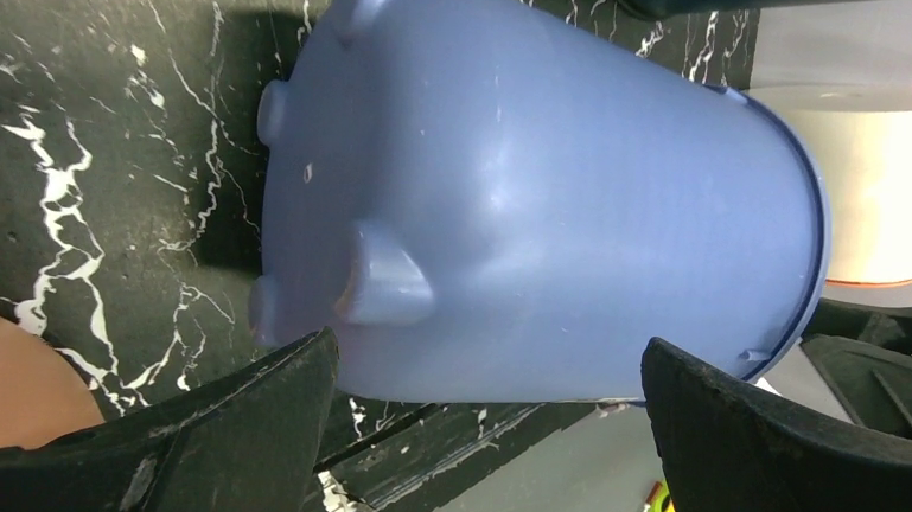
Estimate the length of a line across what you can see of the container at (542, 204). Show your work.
Real span ≈ 30.9 cm
Edges: (266, 193), (822, 193)
Apparent span = 822 − 266 = 556 px
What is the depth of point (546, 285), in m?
0.196
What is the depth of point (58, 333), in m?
0.272
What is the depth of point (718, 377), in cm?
10.4
